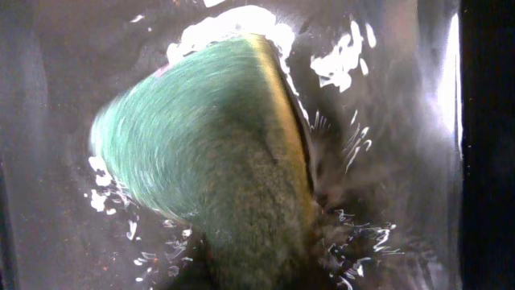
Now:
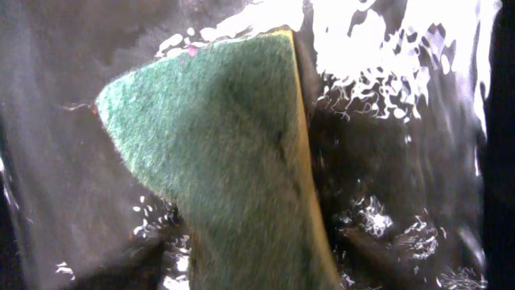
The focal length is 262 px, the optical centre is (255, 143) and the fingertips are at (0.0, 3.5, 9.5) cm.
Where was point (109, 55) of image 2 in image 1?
[109, 81]
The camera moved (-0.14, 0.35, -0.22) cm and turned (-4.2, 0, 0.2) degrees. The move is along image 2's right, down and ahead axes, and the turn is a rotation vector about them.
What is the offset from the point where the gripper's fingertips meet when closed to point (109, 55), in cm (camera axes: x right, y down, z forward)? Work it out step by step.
Match in image 1: (109, 81)
Lens distortion: small
Corrected for the turn = (109, 81) rotated by (4.2, 0, -0.2) degrees = (106, 61)
Disparity in y = 61 − 55 = 6 px, too small to triangulate
Depth ≈ 9.4 cm
Right of the camera = (x − centre x) × depth ÷ focal length = (109 − 255) × 9.4 ÷ 262 = -5.2 cm
Down from the camera = (y − centre y) × depth ÷ focal length = (55 − 143) × 9.4 ÷ 262 = -3.2 cm
From the fingertips = (right, down, depth) − fingertips = (-5.2, -3.2, 9.4) − (0.0, 3.5, 9.5) = (-5.2, -6.7, -0.1) cm
Between the fingers? no
